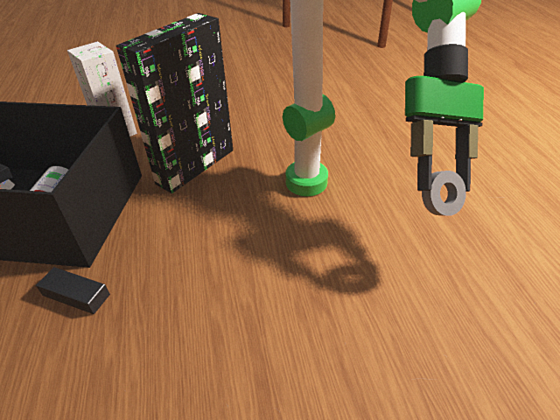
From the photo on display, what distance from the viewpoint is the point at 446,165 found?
36.81 inches

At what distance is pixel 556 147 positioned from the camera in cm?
97.9

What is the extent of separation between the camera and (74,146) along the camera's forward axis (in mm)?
884

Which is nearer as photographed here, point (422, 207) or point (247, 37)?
point (422, 207)

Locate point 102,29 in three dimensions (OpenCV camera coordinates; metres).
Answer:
(-0.669, -0.682, 1.584)

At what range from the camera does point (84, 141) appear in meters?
0.871

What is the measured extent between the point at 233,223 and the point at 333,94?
22.18 inches

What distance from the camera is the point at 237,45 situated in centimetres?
145.3

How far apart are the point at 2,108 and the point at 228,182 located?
0.472 m

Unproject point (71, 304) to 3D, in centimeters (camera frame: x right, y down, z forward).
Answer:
(-33.6, 15.3, 67.5)

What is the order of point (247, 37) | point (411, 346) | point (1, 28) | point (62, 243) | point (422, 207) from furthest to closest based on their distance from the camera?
point (1, 28)
point (247, 37)
point (422, 207)
point (62, 243)
point (411, 346)

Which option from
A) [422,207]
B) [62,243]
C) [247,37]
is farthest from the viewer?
[247,37]

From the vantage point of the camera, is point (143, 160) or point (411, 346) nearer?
point (411, 346)

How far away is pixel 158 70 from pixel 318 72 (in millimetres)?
276

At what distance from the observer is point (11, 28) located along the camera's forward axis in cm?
160.7

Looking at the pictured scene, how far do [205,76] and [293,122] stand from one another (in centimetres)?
20.4

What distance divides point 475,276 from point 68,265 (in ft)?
2.313

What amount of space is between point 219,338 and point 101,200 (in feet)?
1.108

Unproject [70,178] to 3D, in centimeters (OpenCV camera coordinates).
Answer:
(-33.1, -5.0, 66.3)

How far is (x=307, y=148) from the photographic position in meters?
0.804

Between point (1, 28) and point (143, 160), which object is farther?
point (1, 28)

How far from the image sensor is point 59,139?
34.49 inches

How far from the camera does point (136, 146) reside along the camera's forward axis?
1.010 metres
